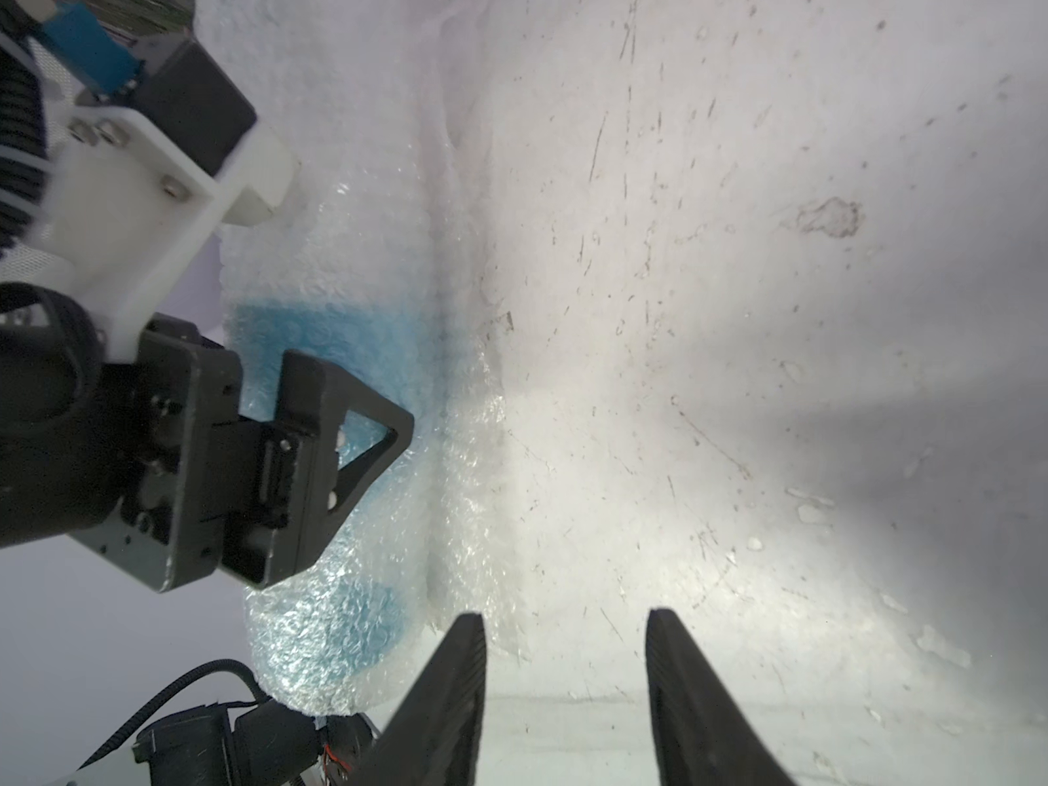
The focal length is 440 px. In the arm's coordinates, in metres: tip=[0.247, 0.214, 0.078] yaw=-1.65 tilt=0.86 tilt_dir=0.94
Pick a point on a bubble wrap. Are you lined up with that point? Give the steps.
Bubble wrap: pixel (352, 282)
Where the gripper would land if lowered straight down: (706, 547)
Gap right in the image ≈ -0.138 m
Gap up in the image ≈ 0.087 m
Image right, in the arm's axes = (cos(yaw), sin(yaw)) = (cos(-1.65), sin(-1.65)) = (-0.079, -0.997)
Image up, in the arm's axes = (-sin(yaw), cos(yaw)) = (0.997, -0.079)
Move = gap right × image right + gap up × image up = -0.138 × (-0.079, -0.997) + 0.087 × (0.997, -0.079) = (0.098, 0.131) m
Target = tip + move = (0.247, 0.214) + (0.098, 0.131) = (0.345, 0.345) m
Length of the move = √(0.098² + 0.131²) = 0.164 m
Lined up (within 0.02 m)? 0.164 ≥ 0.02, so no
